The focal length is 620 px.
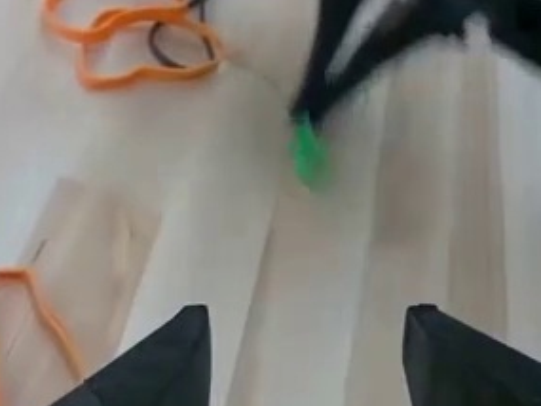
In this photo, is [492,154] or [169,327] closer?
[169,327]

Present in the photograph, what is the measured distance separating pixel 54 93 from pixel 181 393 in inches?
8.08

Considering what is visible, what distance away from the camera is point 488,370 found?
78 mm

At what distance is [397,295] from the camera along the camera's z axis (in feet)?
0.90

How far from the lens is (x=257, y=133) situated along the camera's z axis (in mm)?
286

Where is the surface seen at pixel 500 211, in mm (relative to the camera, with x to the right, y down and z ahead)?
(119, 5, 324)

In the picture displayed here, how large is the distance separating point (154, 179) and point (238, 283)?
0.182 ft

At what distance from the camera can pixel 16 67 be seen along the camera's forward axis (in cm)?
25.4

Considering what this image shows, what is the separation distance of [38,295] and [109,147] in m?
0.07

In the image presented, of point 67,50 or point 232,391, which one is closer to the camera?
point 232,391

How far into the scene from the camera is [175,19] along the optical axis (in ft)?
0.97

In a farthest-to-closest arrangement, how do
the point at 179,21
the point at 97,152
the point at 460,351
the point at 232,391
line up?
the point at 179,21 > the point at 97,152 > the point at 232,391 > the point at 460,351

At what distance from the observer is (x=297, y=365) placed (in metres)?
0.24

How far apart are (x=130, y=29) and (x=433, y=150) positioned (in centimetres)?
16.5

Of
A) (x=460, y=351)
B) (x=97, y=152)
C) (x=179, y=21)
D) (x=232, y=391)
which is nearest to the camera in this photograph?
(x=460, y=351)

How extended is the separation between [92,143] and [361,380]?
0.15 metres

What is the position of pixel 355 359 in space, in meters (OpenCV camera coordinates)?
(0.035, 0.064, 0.252)

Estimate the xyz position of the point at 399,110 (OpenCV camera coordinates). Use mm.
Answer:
(68, -49, 331)

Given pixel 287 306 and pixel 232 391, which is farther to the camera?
pixel 287 306

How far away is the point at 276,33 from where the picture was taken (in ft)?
1.06

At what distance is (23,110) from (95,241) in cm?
6.3

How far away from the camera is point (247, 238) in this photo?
0.26 m

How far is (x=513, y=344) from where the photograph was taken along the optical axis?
11.30 inches
